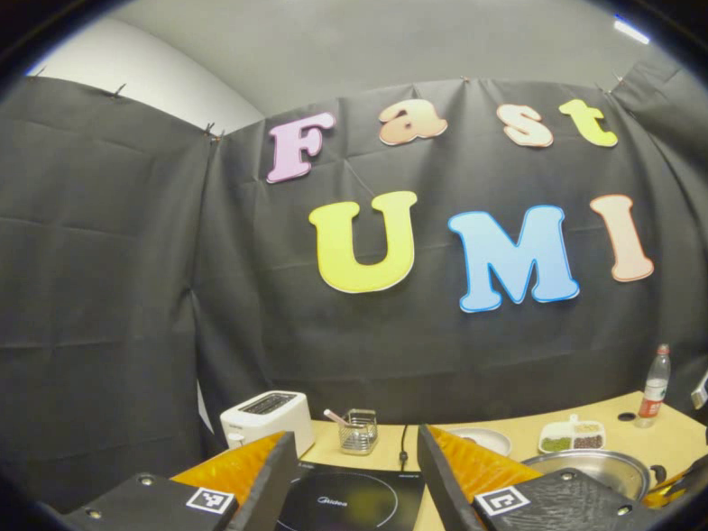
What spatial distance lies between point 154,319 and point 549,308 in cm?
129.9

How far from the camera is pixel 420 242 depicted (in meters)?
0.845

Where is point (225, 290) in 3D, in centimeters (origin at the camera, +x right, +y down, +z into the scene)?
(-47.6, 9.8, 99.3)

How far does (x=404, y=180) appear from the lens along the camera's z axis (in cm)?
92.5

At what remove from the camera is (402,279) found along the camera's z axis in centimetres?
83.5

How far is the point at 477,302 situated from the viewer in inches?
30.29

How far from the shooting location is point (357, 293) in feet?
2.831

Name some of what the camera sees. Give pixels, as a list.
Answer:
- cooktop [341,519]

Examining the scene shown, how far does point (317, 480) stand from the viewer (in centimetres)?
39.1

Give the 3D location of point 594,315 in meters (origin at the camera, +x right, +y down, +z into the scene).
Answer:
(0.745, 0.154, 0.649)

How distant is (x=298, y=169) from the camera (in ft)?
3.510

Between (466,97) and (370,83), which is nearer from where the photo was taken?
(466,97)

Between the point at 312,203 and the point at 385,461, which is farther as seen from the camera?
the point at 312,203

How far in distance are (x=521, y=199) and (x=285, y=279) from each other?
834mm

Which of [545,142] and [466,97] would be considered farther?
[466,97]

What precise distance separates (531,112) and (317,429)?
1548 millimetres

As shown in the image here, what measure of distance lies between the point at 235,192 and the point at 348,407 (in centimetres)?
104.3

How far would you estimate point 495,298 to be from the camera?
2.480 feet
